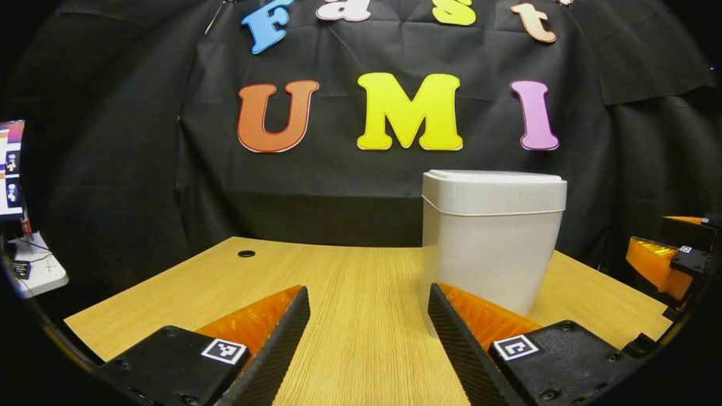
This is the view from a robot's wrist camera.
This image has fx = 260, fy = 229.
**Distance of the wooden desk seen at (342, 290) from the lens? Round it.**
18 in

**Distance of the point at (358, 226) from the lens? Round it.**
28 in

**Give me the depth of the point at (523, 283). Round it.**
10 in

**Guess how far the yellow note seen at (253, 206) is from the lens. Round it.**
can't see any yellow note

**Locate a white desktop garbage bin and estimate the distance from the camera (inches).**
(492, 235), 10 in

